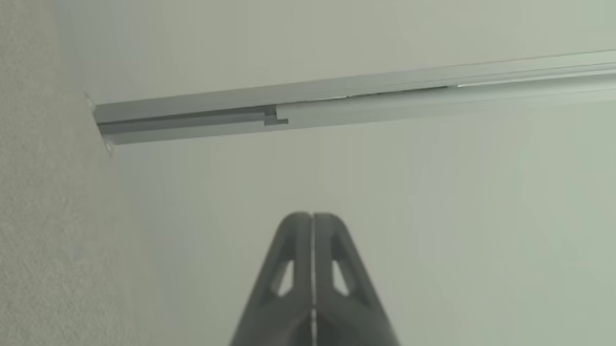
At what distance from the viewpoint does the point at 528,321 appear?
843 millimetres

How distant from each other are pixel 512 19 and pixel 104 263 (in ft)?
1.657

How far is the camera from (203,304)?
2.730ft

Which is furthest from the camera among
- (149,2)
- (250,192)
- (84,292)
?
(250,192)

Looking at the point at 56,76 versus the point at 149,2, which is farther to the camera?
the point at 149,2

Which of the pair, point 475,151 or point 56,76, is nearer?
point 56,76

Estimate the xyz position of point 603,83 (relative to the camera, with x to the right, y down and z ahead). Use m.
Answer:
(0.356, -0.108, 0.609)

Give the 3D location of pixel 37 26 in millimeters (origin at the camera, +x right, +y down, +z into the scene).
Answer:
(-169, -92, 320)

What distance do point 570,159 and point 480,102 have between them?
15.6 cm

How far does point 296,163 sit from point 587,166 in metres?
0.387

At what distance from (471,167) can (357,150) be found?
6.26 inches

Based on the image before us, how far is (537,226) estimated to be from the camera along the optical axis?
0.741m

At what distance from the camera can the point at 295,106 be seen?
25.82 inches

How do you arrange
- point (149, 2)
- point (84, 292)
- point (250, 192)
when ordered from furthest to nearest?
point (250, 192)
point (149, 2)
point (84, 292)

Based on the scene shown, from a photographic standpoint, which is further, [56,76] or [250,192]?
[250,192]

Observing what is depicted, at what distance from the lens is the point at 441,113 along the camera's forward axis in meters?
0.651

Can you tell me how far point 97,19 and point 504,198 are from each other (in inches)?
22.74

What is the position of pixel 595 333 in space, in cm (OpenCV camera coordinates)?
(48.1, 27.1, 86.0)

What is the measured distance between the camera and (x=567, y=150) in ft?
2.217

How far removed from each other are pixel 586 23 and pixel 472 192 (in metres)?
0.259

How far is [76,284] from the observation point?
12.77 inches

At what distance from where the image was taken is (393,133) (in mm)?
670

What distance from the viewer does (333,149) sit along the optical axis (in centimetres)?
68.1
